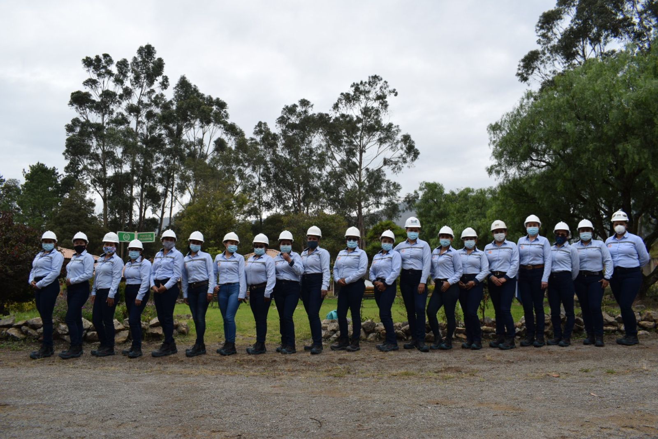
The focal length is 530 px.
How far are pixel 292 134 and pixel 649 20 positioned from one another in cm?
3279

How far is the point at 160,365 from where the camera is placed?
25.5 ft

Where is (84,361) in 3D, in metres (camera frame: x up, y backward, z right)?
(-2.19, -8.15, -3.77)

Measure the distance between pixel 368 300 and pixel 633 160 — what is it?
53.1 feet

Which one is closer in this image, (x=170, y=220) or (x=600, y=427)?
(x=600, y=427)

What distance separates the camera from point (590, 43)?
33.8 metres

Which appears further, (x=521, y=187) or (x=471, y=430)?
(x=521, y=187)

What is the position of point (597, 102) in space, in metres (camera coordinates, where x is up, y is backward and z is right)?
(4.11, -18.58, 9.46)

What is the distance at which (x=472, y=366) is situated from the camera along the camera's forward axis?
7262 mm

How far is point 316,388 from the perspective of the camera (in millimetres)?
6031

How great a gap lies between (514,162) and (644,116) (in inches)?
191

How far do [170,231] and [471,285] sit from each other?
5066 mm

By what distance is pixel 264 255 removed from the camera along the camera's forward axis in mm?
8742

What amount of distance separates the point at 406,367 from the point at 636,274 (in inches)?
176

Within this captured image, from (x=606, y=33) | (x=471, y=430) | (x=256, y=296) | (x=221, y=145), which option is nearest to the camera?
(x=471, y=430)

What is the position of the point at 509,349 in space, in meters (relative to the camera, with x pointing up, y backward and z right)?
(-2.13, -8.63, 2.96)

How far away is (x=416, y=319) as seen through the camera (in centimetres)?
899

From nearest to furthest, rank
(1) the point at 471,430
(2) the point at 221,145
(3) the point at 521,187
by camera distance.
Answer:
(1) the point at 471,430, (3) the point at 521,187, (2) the point at 221,145

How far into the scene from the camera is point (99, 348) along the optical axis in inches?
346

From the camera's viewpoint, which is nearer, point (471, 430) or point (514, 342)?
point (471, 430)

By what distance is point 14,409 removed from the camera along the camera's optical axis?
16.9 ft

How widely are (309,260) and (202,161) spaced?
4196cm

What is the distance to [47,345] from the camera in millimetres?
8539
